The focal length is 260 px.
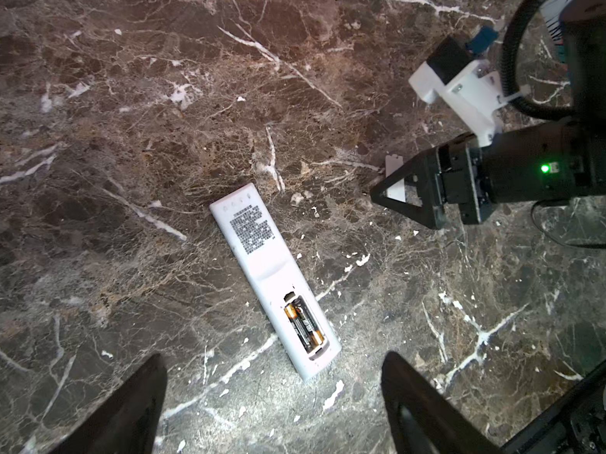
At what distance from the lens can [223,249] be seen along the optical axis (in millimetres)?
253

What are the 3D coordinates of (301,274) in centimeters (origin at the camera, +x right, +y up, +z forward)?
(-0.3, -4.4, 26.3)

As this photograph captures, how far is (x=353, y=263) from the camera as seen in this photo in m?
0.308

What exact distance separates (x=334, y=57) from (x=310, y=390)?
14.59 inches

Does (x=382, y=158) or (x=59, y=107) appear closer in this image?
(x=59, y=107)

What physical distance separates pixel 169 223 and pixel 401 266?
10.53 inches

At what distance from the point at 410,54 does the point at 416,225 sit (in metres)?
0.241

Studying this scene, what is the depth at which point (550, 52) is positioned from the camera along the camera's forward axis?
543 mm

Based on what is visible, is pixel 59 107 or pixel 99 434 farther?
pixel 59 107

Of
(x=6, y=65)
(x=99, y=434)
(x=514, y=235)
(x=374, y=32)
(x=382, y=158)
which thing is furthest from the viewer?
(x=514, y=235)

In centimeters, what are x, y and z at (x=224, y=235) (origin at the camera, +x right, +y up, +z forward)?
(-7.6, -0.7, 24.1)

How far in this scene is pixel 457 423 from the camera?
69mm

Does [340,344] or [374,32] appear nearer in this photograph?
[340,344]

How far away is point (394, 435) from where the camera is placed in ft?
0.309

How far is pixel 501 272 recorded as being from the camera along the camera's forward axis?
1.307 feet

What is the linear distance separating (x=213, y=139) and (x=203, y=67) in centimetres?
7.9

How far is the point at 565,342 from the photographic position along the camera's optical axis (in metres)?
0.424

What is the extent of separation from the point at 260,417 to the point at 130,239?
0.196 meters

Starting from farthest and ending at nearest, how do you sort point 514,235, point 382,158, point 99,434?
point 514,235 > point 382,158 > point 99,434

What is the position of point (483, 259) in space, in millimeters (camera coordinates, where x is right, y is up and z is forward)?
(243, -41, 389)

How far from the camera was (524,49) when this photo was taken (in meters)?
0.512

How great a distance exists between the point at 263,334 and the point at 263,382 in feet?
0.132

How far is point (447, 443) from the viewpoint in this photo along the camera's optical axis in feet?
0.222
